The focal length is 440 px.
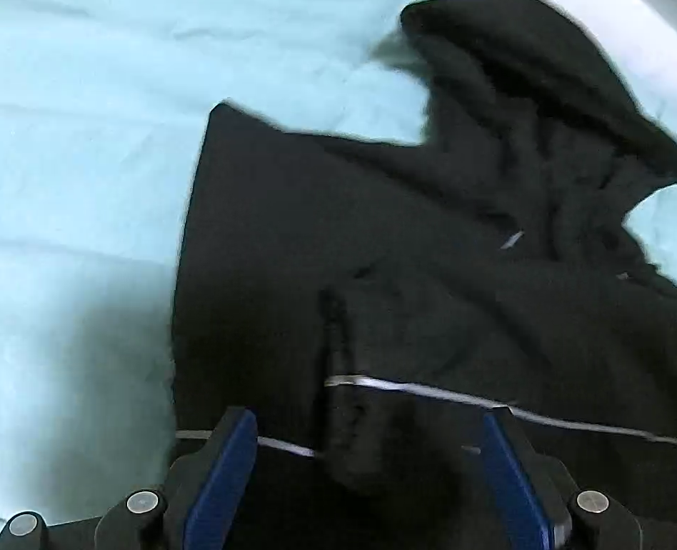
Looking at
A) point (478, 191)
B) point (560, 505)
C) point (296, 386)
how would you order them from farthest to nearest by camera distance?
point (478, 191) > point (296, 386) > point (560, 505)

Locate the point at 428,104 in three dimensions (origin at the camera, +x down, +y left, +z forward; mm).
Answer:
(-132, -67, 314)

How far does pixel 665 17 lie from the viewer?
1.499 feet

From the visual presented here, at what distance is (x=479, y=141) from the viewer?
0.291m

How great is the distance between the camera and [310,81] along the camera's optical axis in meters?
0.282

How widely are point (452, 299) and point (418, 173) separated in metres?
0.088

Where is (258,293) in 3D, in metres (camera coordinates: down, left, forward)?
(0.007, 0.032, 0.175)

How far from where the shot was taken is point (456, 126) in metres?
0.292

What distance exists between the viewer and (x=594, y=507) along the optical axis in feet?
0.210

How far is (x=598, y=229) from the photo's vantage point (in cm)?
30.8

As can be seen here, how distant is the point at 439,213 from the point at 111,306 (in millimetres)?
178

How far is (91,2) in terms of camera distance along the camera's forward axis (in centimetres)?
23.7

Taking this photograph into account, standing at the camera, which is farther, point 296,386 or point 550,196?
point 550,196

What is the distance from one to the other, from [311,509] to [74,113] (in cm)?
22.9

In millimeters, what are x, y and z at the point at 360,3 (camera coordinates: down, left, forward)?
(-252, -16, 350)

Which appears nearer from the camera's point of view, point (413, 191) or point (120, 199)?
point (120, 199)

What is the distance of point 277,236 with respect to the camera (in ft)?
0.629

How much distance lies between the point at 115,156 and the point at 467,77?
0.258 metres

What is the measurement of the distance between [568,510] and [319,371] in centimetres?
11.2

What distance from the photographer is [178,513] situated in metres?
0.069

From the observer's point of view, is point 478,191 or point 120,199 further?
point 478,191

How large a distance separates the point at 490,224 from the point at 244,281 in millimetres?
162

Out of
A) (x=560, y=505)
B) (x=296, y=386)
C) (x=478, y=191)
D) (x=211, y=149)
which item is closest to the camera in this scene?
(x=560, y=505)
